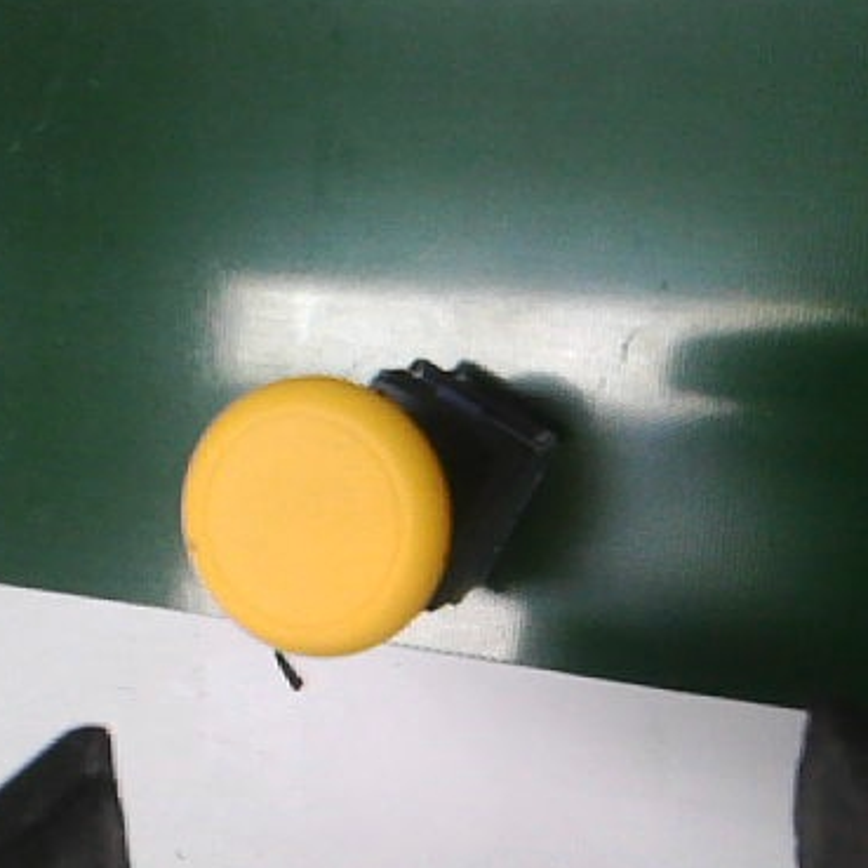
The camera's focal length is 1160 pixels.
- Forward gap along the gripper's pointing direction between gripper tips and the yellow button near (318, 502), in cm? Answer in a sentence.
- For the fingertips to be even with the yellow button near (318, 502), the arm must advance 3.9 centimetres.
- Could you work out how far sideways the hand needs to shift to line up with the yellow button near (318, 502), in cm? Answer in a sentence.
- Laterally, the yellow button near (318, 502) lies away from the gripper tips by 2.0 centimetres to the left.
